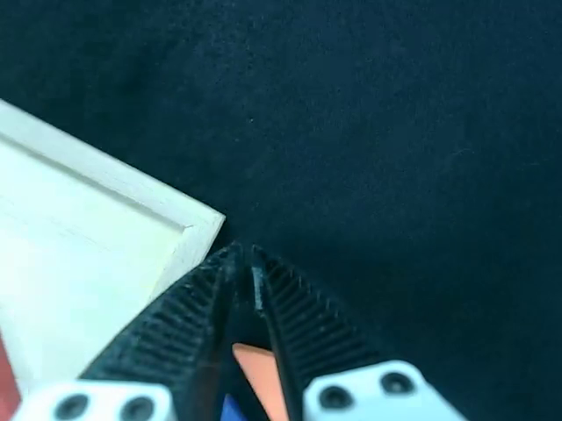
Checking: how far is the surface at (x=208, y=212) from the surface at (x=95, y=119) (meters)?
The distance is about 0.05 metres.
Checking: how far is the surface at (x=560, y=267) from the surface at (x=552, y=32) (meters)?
The distance is about 0.09 metres.
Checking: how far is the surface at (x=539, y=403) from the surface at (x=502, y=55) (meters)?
The distance is about 0.13 metres.
